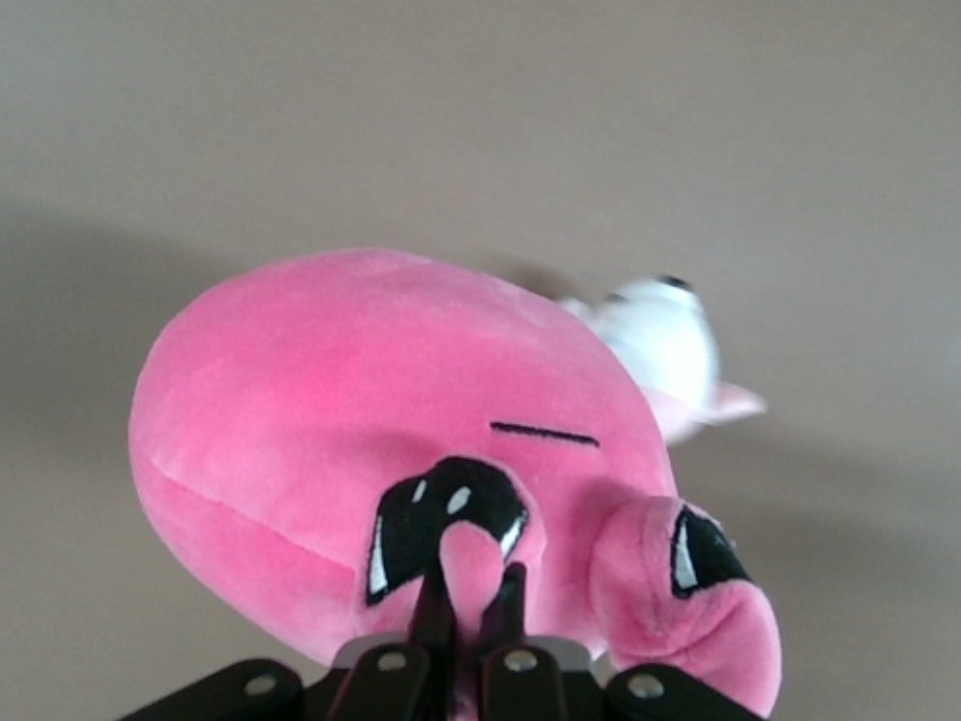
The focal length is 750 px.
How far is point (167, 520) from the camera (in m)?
0.19
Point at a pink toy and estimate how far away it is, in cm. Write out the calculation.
Location: (353, 413)
Edge pixels: (130, 429), (674, 494)
Size in the image = √((674 - 130)² + (494 - 429)²) = 548 px
Actual size ≈ 14.6 cm
Depth = focal length · actual size / size in the image = 750 · 14.6 / 548 = 20.0 cm
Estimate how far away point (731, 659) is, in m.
0.16
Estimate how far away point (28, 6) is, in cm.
46.6
